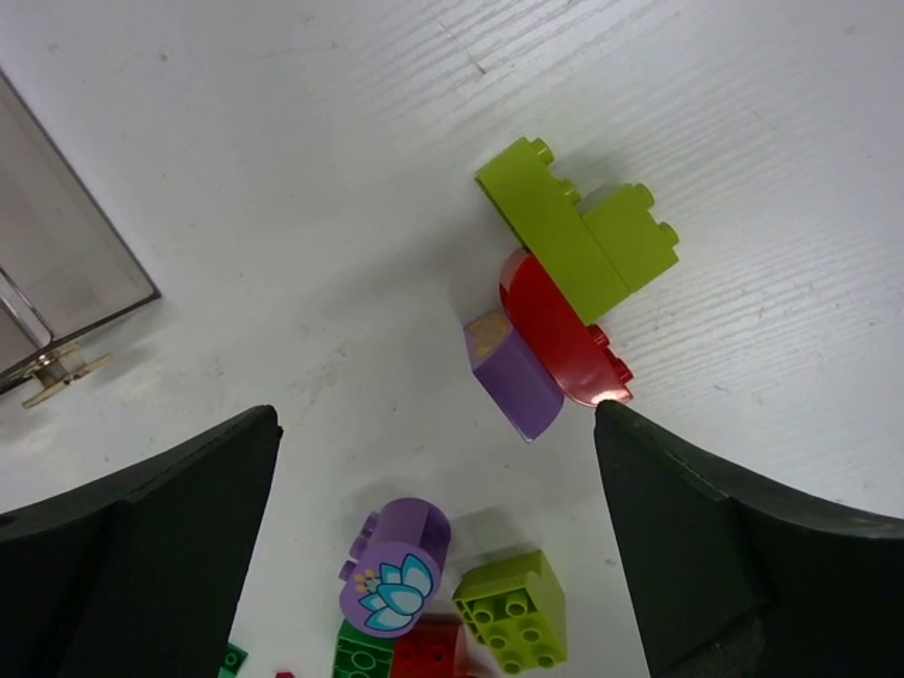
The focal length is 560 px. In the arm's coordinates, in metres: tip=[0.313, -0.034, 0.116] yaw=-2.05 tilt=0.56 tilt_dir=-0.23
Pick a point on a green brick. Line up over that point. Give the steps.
Green brick: pixel (510, 601)
Where the gripper would land: (467, 340)
Error right in the picture ≈ 0.018 m
Error up in the picture ≈ -0.116 m
Picture right, in the arm's axes = (cos(yaw), sin(yaw)) = (cos(-2.05), sin(-2.05)) = (-0.461, -0.887)
Picture up, in the arm's axes = (-sin(yaw), cos(yaw)) = (0.887, -0.461)
Move = error right * picture right + error up * picture up = 0.018 * (-0.461, -0.887) + (-0.116) * (0.887, -0.461) = (-0.111, 0.038) m
Target = tip + move = (0.313, -0.034) + (-0.111, 0.038) = (0.202, 0.004) m
Length of the move = sqrt((-0.111)^2 + 0.038^2) = 0.117 m
Lined up to begin with (within 0.02 m)? 0.117 >= 0.02, so no
